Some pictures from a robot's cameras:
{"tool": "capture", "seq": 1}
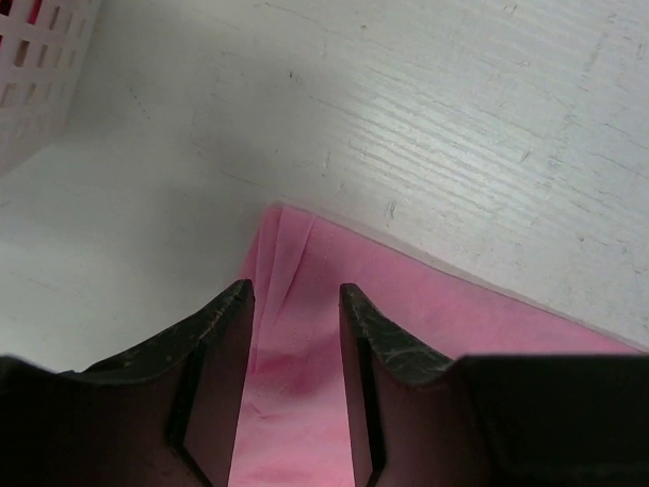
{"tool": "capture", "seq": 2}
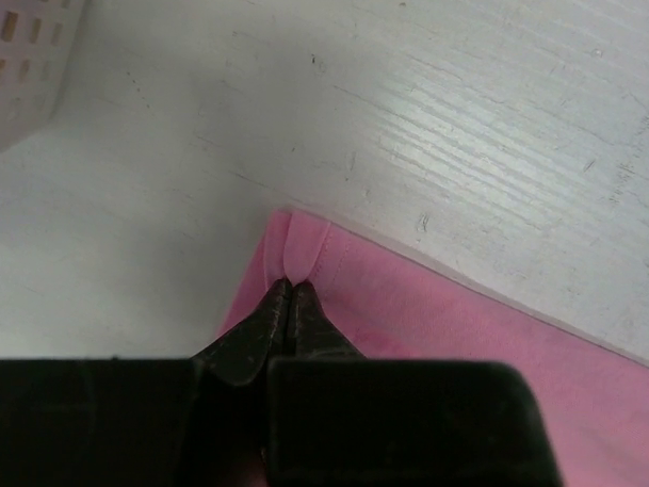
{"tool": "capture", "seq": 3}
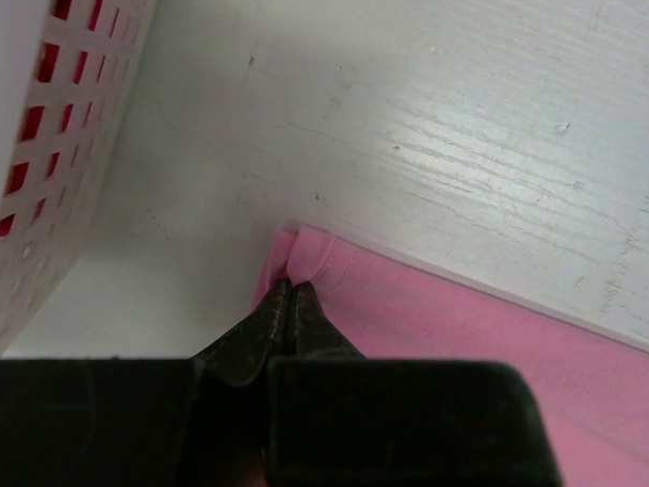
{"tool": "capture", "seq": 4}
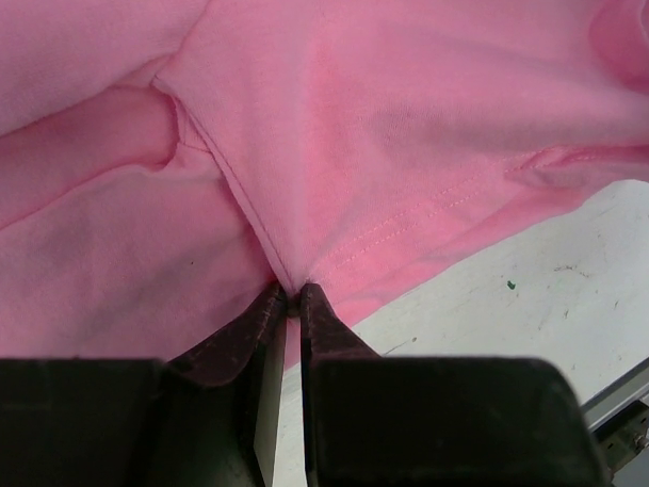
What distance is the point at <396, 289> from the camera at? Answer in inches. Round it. 7 in
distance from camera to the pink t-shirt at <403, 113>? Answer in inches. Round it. 6 in
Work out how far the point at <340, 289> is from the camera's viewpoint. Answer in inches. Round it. 6 in
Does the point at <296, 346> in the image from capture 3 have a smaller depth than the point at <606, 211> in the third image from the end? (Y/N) Y
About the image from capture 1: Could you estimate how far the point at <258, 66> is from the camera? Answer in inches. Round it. 6 in
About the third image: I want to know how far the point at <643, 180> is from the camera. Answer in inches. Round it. 5 in
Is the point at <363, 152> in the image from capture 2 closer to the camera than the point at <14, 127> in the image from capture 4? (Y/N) N
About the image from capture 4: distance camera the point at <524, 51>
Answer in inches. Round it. 6 in
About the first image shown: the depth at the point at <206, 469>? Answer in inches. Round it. 3 in
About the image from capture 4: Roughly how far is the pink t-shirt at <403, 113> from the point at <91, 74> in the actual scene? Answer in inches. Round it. 4 in
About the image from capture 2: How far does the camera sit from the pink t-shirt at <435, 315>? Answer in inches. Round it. 6 in
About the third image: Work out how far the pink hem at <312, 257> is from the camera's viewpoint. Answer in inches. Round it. 6 in
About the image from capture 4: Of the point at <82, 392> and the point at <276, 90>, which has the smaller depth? the point at <82, 392>
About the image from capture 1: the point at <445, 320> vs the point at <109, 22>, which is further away the point at <445, 320>
